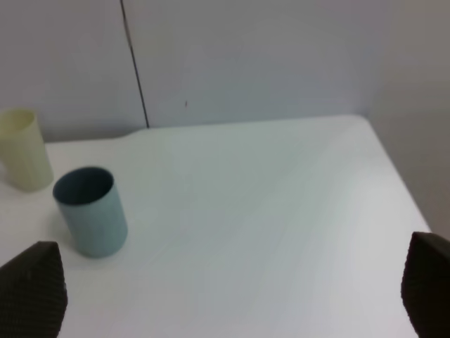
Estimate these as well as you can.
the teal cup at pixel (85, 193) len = 0.114m
